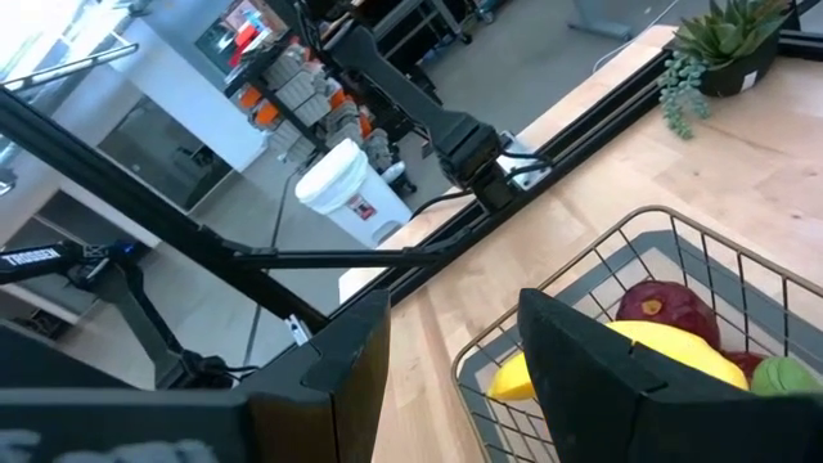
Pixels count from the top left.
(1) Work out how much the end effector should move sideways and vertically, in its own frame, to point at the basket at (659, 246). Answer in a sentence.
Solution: To center the basket at (659, 246) on the tool axis, the gripper moves 9.9 inches right and 4.4 inches down.
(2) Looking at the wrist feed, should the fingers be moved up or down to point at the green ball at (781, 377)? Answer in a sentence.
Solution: Shift down, then it points at the green ball at (781, 377).
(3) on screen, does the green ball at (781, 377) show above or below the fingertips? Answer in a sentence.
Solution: In the image, the green ball at (781, 377) is below the fingertips.
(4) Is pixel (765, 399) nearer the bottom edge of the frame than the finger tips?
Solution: Yes.
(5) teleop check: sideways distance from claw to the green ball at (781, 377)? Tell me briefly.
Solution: Best guess: 7.5 inches right.
